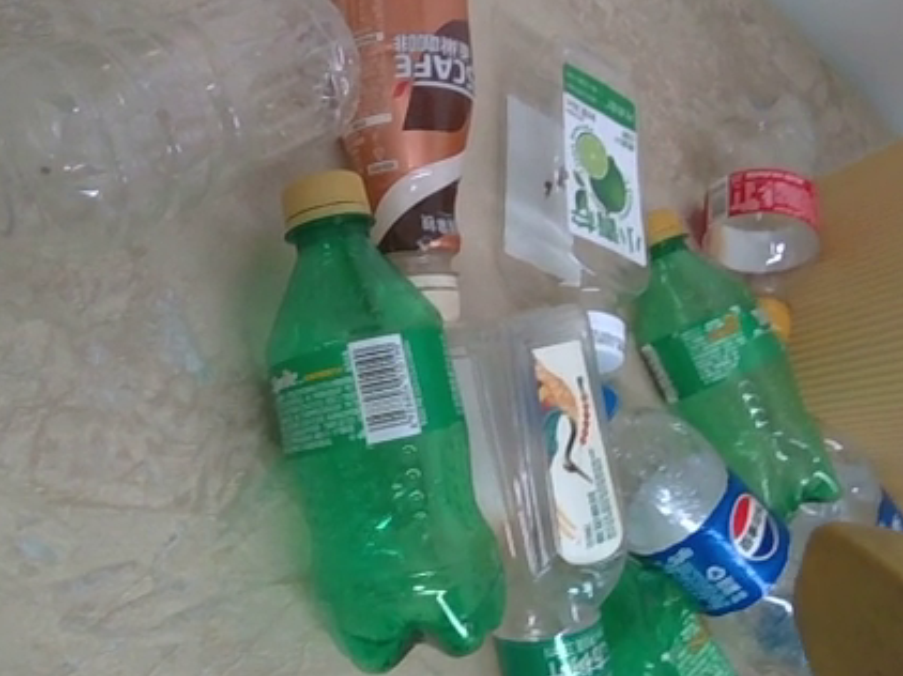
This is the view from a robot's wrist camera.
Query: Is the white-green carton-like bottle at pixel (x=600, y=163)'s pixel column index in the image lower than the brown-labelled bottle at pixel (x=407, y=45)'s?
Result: no
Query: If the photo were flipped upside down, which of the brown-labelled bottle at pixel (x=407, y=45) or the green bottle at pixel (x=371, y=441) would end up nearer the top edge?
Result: the green bottle
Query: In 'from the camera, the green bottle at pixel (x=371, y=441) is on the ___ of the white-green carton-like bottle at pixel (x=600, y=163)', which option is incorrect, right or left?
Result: right
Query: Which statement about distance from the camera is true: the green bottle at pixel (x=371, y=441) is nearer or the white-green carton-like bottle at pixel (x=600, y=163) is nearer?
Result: the green bottle is nearer
